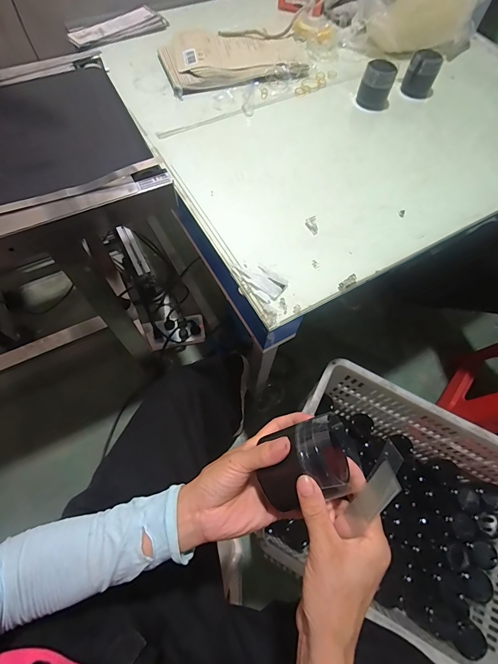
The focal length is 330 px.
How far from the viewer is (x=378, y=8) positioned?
71.5 centimetres

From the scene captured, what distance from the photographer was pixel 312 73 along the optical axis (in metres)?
0.75

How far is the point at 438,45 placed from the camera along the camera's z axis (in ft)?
2.57

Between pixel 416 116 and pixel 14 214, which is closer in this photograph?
pixel 14 214

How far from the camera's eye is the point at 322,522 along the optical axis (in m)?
0.24

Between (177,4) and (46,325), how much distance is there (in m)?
0.98

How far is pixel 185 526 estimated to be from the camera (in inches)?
11.14

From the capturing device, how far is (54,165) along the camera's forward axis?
507 millimetres

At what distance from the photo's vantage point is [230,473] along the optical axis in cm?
28.3

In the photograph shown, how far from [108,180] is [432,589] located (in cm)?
106.8

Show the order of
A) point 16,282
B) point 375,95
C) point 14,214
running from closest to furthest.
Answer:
1. point 14,214
2. point 375,95
3. point 16,282

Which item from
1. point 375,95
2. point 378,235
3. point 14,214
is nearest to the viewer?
point 14,214

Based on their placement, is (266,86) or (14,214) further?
(266,86)

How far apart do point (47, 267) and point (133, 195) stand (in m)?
0.85

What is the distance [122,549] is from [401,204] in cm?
66.9

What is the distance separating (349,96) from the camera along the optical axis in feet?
2.40

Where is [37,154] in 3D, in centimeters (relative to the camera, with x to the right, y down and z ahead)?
(-32.8, -27.5, 50.5)

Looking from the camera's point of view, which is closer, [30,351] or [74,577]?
[74,577]

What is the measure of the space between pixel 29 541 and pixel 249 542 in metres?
0.72

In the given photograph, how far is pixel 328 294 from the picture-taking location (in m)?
0.53

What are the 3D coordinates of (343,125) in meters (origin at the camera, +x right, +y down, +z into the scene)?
(0.203, -0.441, 0.699)

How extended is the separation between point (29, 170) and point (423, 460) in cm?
110.8

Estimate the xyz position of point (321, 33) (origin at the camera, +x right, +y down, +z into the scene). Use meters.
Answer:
(0.170, -0.702, 0.768)
